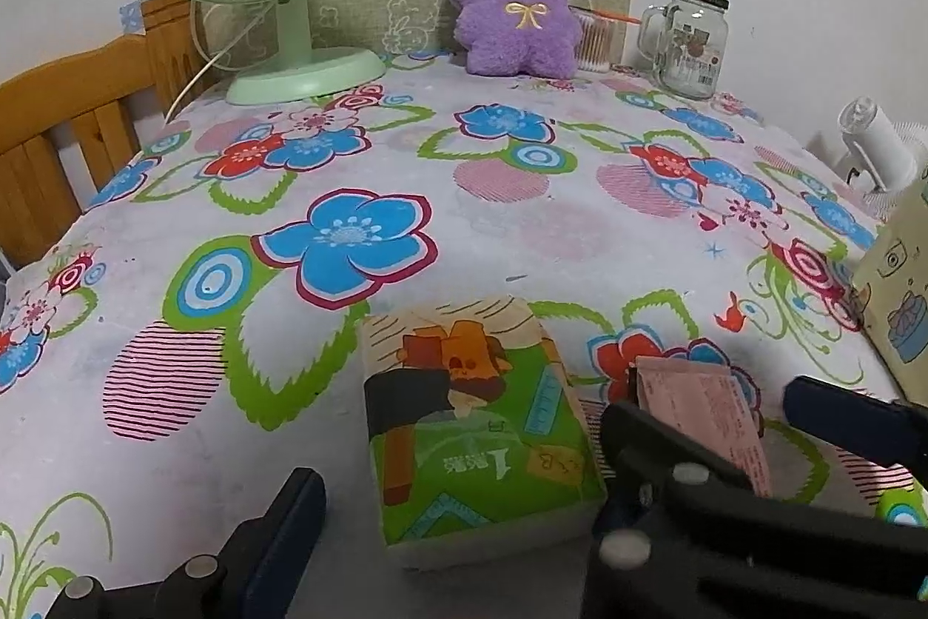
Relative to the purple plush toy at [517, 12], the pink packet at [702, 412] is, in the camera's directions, 16 millimeters right, 368 millimeters down and 231 millimeters back.
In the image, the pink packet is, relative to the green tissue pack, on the right.
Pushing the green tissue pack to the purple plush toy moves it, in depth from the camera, farther
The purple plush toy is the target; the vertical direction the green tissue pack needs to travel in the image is up.
